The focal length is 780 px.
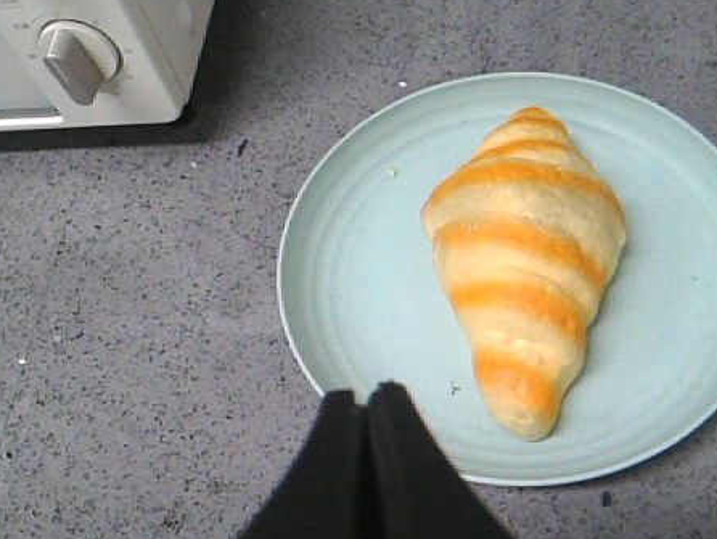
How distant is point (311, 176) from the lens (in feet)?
1.19

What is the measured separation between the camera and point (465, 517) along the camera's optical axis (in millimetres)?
80

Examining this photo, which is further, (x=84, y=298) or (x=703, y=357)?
(x=84, y=298)

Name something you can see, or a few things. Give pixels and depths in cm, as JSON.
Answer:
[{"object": "bread", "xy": [528, 258], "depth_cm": 30.2}, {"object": "pale green plate", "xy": [370, 280], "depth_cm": 35.7}]

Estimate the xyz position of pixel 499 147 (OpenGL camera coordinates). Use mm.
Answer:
(61, 53, -339)

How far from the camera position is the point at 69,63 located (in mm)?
346

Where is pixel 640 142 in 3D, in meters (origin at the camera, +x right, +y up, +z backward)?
(0.129, 0.058, -0.357)

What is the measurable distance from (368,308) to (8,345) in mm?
172

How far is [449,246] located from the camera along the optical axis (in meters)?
0.32

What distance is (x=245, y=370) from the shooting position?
349 millimetres

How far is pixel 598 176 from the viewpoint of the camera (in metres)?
0.33

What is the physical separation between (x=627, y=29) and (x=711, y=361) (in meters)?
0.20

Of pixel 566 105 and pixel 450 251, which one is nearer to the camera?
pixel 450 251

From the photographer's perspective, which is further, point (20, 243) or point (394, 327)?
point (20, 243)

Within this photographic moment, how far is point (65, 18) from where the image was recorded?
0.34m

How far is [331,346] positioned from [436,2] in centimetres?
22.7

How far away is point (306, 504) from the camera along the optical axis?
0.272 ft

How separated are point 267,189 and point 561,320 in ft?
0.57
